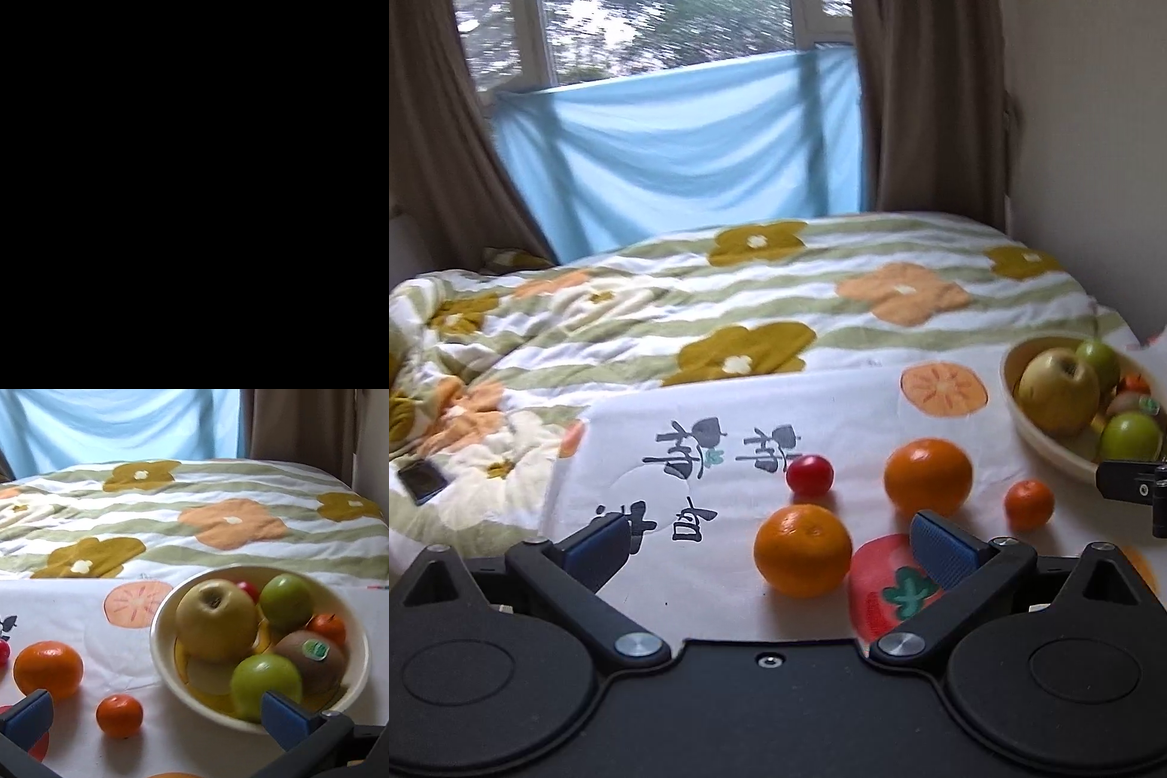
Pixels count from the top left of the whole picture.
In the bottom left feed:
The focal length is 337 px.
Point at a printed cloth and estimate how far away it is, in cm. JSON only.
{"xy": [105, 756], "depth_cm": 24.2}
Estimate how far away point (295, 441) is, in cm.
121.6
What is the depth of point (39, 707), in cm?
11.1
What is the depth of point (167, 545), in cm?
78.0
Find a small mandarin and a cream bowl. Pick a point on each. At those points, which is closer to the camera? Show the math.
Small mandarin: at (120, 715), depth ≈ 24.2 cm
Cream bowl: at (358, 632), depth ≈ 26.7 cm
Depths: 24.2 < 26.7
Answer: small mandarin
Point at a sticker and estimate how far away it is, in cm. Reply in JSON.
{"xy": [312, 655], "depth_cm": 24.0}
